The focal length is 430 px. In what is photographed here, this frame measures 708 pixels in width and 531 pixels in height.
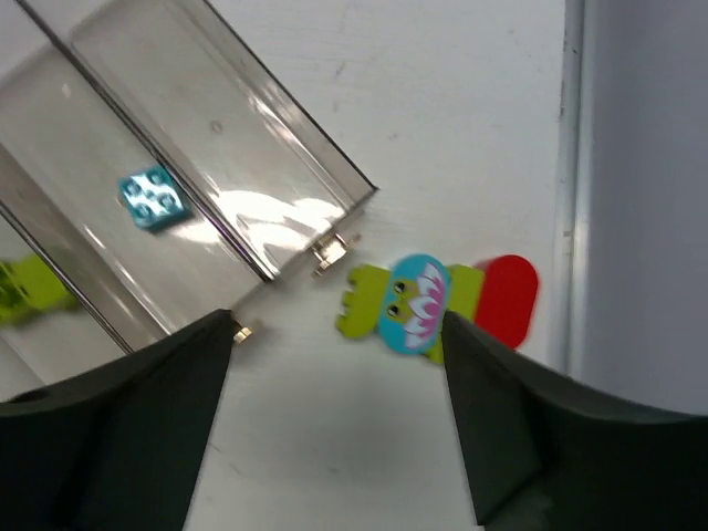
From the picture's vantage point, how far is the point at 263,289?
295 millimetres

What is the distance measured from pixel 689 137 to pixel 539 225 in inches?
4.09

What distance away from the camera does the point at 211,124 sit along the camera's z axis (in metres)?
0.299

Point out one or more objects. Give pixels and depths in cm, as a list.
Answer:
- cyan flower-print round (416, 304): 27.1 cm
- grey wall (636, 221): 31.4 cm

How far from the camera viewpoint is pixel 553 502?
6.9 centimetres

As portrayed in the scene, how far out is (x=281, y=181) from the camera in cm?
30.0

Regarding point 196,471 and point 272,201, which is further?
point 272,201

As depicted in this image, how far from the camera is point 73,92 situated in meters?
0.293

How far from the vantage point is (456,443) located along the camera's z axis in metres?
0.301

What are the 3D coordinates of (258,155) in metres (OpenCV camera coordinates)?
(-0.067, -0.081, 0.300)

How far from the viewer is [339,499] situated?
293 millimetres

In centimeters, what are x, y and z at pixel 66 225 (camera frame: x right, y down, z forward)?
(-19.3, -3.2, 28.8)

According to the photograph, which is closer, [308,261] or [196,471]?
[196,471]

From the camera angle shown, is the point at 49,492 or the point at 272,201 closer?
the point at 49,492

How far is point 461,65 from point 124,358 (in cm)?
30.5

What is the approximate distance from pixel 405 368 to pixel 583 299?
0.147 m

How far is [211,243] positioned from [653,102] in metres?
0.327

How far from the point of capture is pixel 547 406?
2.83 inches
